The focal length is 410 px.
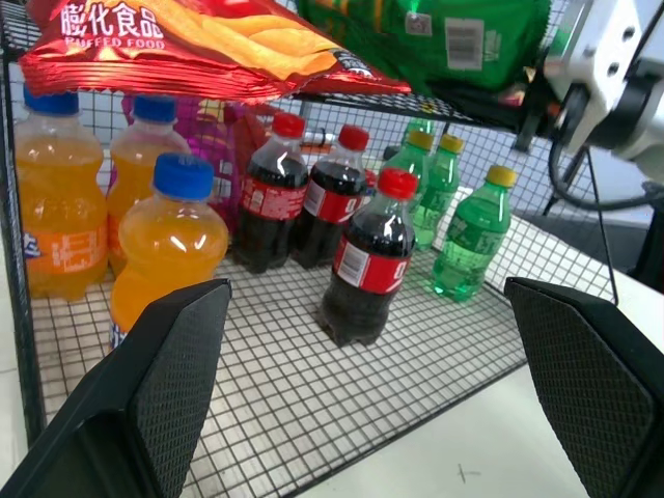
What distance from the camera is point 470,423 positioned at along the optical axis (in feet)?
1.031

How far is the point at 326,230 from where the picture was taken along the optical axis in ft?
1.358

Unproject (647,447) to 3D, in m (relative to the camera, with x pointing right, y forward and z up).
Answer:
(0.047, 0.061, -0.029)

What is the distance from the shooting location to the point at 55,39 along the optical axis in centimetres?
11.5

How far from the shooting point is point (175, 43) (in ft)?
0.433

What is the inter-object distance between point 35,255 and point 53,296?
0.134 ft

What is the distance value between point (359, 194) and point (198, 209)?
216 mm

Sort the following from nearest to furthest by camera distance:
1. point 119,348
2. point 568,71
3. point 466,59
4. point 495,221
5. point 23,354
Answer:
point 119,348 < point 23,354 < point 568,71 < point 466,59 < point 495,221

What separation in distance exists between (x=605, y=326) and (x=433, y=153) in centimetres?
45.3

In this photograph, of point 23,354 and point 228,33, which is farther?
point 228,33

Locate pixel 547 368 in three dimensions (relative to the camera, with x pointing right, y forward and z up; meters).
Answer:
(0.044, 0.084, -0.024)

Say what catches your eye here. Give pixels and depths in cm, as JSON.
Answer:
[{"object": "green bag", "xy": [447, 36], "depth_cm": 25.1}, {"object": "red bag", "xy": [196, 48], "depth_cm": 13.8}, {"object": "cola bottles", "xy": [362, 258], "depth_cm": 31.3}]

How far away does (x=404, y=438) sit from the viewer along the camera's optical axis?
286 millimetres

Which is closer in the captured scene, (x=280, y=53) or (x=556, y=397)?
(x=556, y=397)

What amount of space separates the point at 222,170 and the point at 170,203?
254 mm

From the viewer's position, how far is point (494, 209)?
1.375 ft

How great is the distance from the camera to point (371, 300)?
327 mm

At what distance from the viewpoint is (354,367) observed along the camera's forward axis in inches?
13.27
